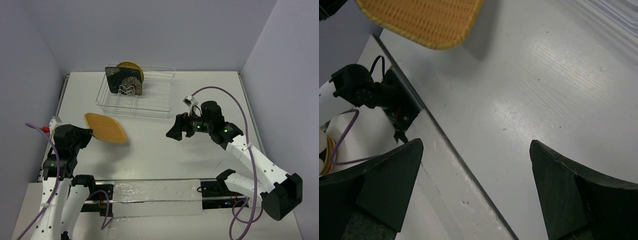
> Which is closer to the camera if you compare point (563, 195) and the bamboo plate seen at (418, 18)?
point (563, 195)
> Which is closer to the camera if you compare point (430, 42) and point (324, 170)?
point (430, 42)
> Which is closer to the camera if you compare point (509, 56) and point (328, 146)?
point (509, 56)
